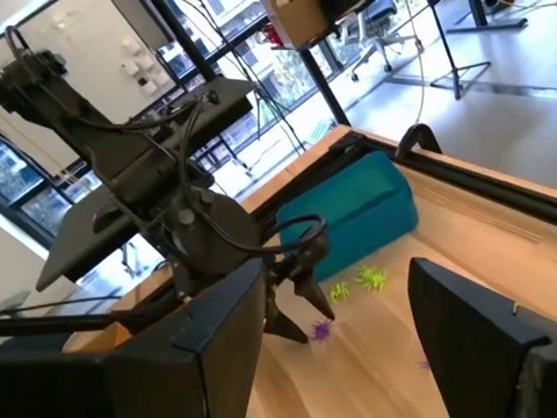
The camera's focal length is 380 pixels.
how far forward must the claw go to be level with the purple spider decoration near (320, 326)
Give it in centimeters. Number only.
28.1
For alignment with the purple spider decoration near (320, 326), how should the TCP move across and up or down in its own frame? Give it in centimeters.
right by 0.6 / down by 23.9
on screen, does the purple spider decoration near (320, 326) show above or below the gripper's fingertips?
below
